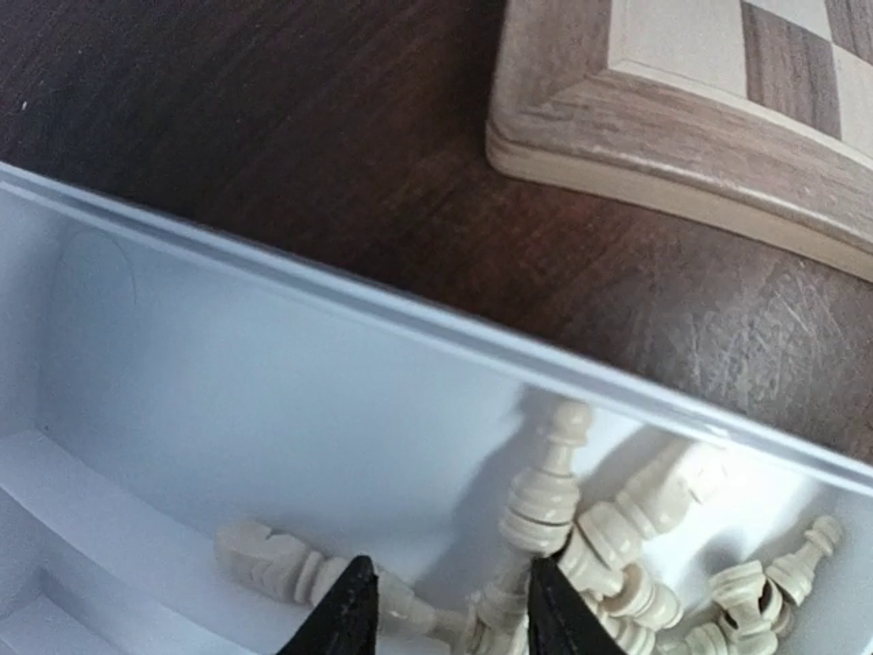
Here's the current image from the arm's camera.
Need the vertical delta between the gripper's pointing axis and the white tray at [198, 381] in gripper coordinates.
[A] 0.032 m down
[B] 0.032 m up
[B]
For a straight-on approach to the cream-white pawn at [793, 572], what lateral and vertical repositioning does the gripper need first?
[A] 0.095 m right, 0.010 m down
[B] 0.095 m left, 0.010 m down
[A]
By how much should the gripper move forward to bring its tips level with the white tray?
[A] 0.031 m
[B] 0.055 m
[A]
